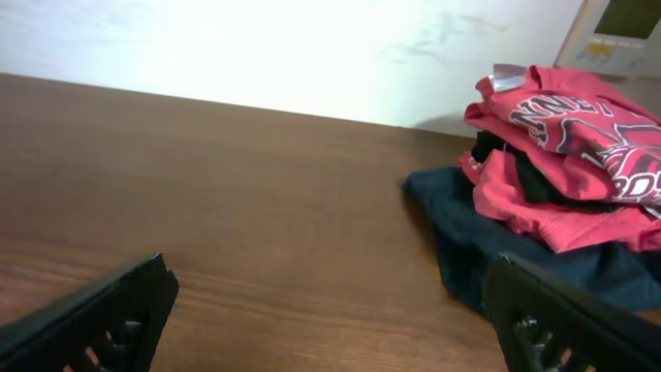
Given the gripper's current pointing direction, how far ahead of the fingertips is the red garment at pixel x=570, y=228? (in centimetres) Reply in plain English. Looks like 16.8 centimeters.
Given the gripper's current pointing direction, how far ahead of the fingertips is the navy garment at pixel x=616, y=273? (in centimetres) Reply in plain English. Looks like 16.1 centimeters.
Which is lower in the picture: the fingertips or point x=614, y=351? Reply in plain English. In the picture, point x=614, y=351 appears lower than the fingertips.
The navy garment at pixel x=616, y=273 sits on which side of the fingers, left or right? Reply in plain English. Right for the navy garment at pixel x=616, y=273.
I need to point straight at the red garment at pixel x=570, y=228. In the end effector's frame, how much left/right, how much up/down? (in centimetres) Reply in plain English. Aligning the claw with the red garment at pixel x=570, y=228 in the gripper's own frame takes 20.3 centimeters to the right and 7.8 centimeters down.
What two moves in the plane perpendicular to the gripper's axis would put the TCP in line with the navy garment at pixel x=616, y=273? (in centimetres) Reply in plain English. Shift 25.0 centimeters to the right and 11.8 centimeters down.
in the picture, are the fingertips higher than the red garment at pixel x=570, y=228 No.
